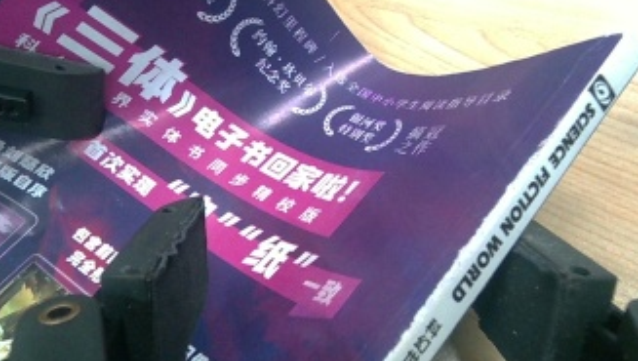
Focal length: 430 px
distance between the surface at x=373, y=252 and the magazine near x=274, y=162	61 millimetres
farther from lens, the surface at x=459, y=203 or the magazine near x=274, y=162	the magazine near x=274, y=162
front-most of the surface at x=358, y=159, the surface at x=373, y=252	the surface at x=373, y=252
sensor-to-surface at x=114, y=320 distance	60 millimetres
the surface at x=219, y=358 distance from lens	85 millimetres
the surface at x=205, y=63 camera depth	139 millimetres
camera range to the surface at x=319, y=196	108 millimetres
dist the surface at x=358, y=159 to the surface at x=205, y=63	63 millimetres
